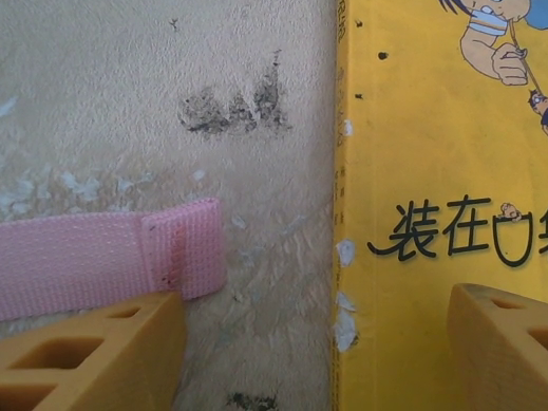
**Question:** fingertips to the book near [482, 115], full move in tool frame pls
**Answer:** The gripper should go 49 millimeters to the right, 30 millimeters up and 42 millimeters forward.

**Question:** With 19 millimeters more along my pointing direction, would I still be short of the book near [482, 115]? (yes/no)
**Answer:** yes

